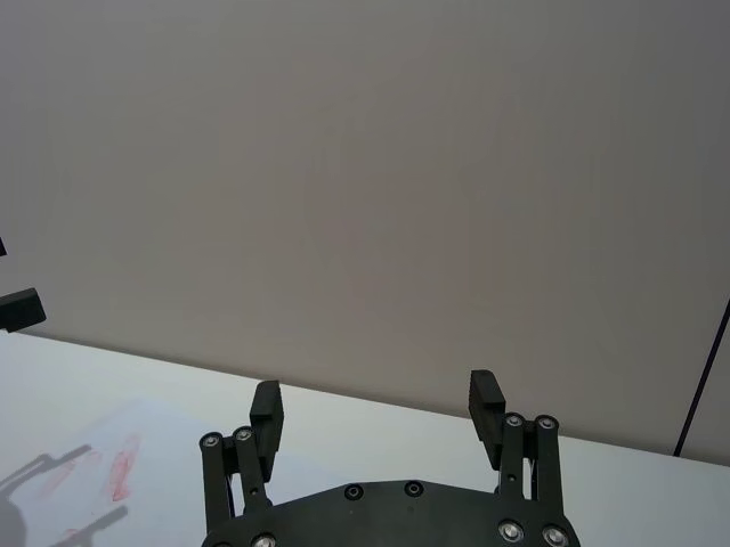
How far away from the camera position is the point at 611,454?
15.51 inches

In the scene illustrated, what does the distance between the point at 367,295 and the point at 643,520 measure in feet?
0.930

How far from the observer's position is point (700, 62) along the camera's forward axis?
28.9 centimetres

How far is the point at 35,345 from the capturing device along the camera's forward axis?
490 mm

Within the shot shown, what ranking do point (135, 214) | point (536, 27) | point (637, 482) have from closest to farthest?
point (536, 27)
point (637, 482)
point (135, 214)

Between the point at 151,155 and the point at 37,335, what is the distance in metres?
0.287

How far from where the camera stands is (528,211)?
35.6 cm

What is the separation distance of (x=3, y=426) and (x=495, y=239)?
457 mm

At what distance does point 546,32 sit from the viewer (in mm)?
302

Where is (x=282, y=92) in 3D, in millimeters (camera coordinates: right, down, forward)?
(-70, -148, 366)

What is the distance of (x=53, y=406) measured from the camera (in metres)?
0.414

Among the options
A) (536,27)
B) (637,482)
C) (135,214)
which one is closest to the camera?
(536,27)

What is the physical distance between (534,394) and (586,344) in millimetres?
70

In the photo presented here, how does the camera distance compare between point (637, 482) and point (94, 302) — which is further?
point (94, 302)

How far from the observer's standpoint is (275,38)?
350mm

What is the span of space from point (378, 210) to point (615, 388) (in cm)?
26.4

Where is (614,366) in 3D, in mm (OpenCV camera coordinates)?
(216, 81, 389)

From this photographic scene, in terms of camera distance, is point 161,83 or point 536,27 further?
point 161,83

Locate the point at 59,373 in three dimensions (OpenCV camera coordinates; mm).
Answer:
(-314, 102, 454)

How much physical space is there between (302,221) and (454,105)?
16.4cm

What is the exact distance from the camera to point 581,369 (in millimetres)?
399

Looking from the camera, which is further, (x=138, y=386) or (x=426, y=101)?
(x=138, y=386)

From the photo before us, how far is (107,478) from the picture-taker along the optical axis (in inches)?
13.89
